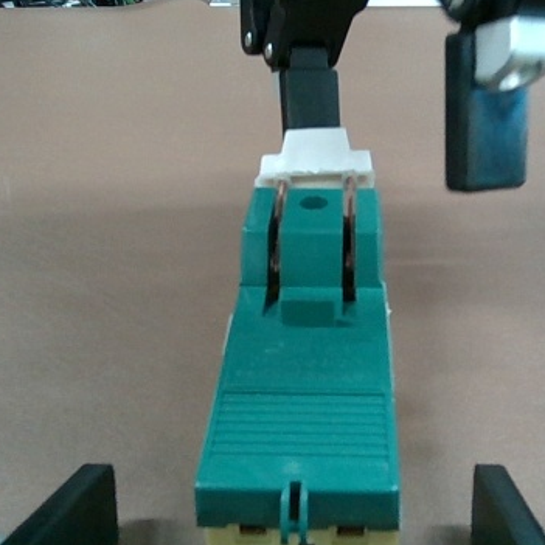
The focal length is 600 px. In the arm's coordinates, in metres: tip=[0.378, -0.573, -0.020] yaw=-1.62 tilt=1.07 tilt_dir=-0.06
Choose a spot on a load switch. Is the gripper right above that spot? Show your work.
Load switch: pixel (305, 390)
Where the gripper would land: (294, 499)
Error right in the image: about 0.003 m
Error up in the image: about 0.001 m
Image right, in the arm's axes = (cos(yaw), sin(yaw)) = (cos(-1.62), sin(-1.62)) = (-0.049, -0.999)
Image up, in the arm's axes = (-sin(yaw), cos(yaw)) = (0.999, -0.049)
Move = error right * image right + error up * image up = 0.003 * (-0.049, -0.999) + 0.001 * (0.999, -0.049) = (0.001, -0.003) m
Goal = tip + move = (0.378, -0.573) + (0.001, -0.003) = (0.379, -0.576) m
Distance to move = sqrt(0.001^2 + (-0.003)^2) = 0.003 m
Lined up (within 0.02 m)? 0.003 < 0.02, so yes
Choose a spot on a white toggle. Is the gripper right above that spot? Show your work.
White toggle: pixel (315, 160)
Where the gripper would land: (294, 499)
Error right in the image: about 0.005 m
Error up in the image: about 0.088 m
Image right, in the arm's axes = (cos(yaw), sin(yaw)) = (cos(-1.62), sin(-1.62)) = (-0.049, -0.999)
Image up, in the arm's axes = (-sin(yaw), cos(yaw)) = (0.999, -0.049)
Move = error right * image right + error up * image up = 0.005 * (-0.049, -0.999) + 0.088 * (0.999, -0.049) = (0.088, -0.009) m
Goal = tip + move = (0.378, -0.573) + (0.088, -0.009) = (0.466, -0.582) m
Distance to move = sqrt(0.088^2 + (-0.009)^2) = 0.088 m
Lined up (within 0.02 m)? 0.088 >= 0.02, so no
